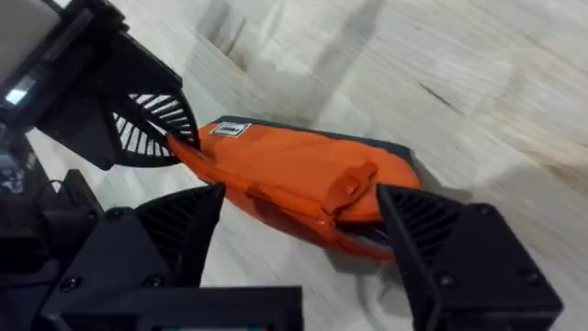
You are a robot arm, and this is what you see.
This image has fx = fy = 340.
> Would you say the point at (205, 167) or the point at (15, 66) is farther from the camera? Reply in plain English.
That's the point at (205, 167).
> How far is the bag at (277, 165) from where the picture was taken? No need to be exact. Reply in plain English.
Its depth is about 239 millimeters.
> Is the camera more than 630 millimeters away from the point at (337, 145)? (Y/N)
N.
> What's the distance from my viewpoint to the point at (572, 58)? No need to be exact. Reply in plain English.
Approximately 222 millimeters.
